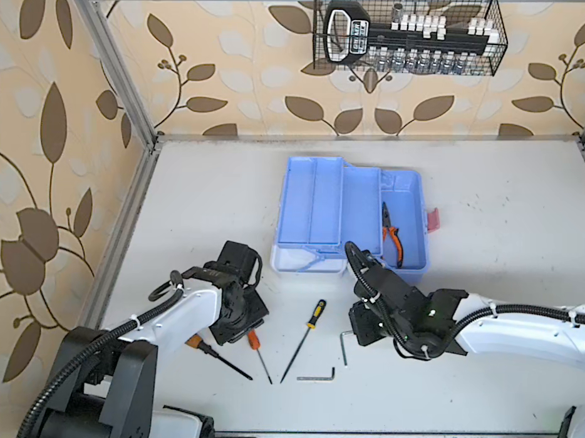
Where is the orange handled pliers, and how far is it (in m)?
(388, 230), 1.032 m
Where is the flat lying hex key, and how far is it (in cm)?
(331, 378), 84.2 cm
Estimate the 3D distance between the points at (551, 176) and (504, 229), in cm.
22.5
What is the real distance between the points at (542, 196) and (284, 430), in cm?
77.1
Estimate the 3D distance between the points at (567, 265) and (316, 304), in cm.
54.2
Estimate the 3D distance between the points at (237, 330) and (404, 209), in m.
0.469
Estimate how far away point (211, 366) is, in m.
0.860
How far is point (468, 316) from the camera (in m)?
0.571
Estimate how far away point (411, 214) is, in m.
1.074
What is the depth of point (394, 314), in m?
0.653
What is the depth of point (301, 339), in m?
0.892
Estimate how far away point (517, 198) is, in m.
1.107
